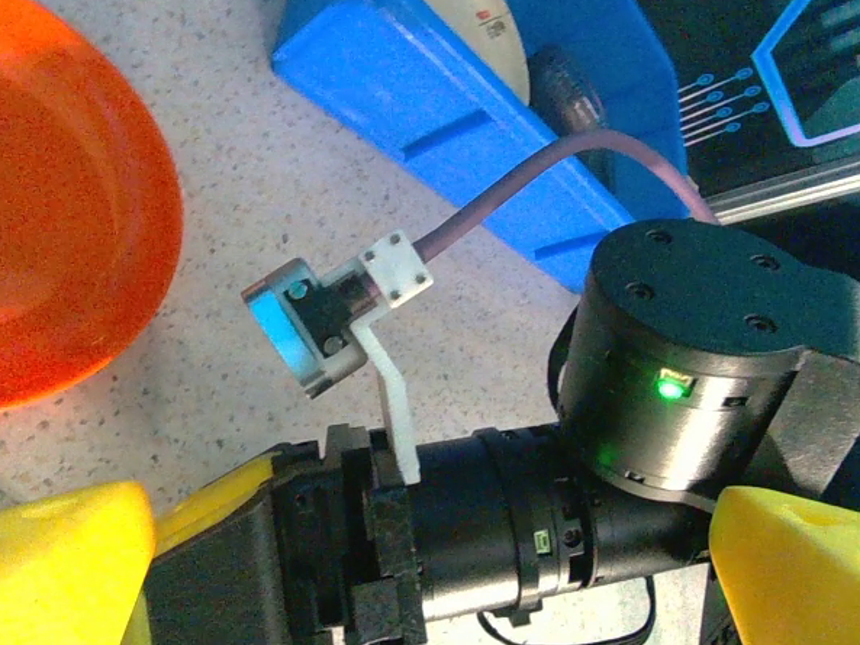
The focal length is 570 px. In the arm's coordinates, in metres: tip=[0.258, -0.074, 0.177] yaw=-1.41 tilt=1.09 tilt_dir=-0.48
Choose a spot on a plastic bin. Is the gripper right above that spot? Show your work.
Plastic bin: pixel (393, 92)
Spot straight below the gripper: (79, 499)
Offset right in the image ~ 0.095 m
Offset up in the image ~ 0.202 m
Image right, in the arm's axes = (cos(yaw), sin(yaw)) = (cos(-1.41), sin(-1.41)) = (0.160, -0.987)
Image up, in the arm's axes = (-sin(yaw), cos(yaw)) = (0.987, 0.160)
Move = offset right * image right + offset up * image up = 0.095 * (0.160, -0.987) + 0.202 * (0.987, 0.160) = (0.215, -0.061) m
Goal = tip + move = (0.258, -0.074) + (0.215, -0.061) = (0.473, -0.135) m
Length of the move = sqrt(0.215**2 + (-0.061)**2) = 0.223 m
Lined up (within 0.02 m)? 0.223 >= 0.02, so no
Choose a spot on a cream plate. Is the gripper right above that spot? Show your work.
Cream plate: pixel (460, 5)
Spot straight below the gripper: (79, 499)
Offset right in the image ~ 0.170 m
Offset up in the image ~ 0.331 m
Image right, in the arm's axes = (cos(yaw), sin(yaw)) = (cos(-1.41), sin(-1.41)) = (0.160, -0.987)
Image up, in the arm's axes = (-sin(yaw), cos(yaw)) = (0.987, 0.160)
Move = offset right * image right + offset up * image up = 0.170 * (0.160, -0.987) + 0.331 * (0.987, 0.160) = (0.354, -0.115) m
Goal = tip + move = (0.258, -0.074) + (0.354, -0.115) = (0.612, -0.189) m
Length of the move = sqrt(0.354**2 + (-0.115)**2) = 0.372 m
Lined up (within 0.02 m)? 0.372 >= 0.02, so no
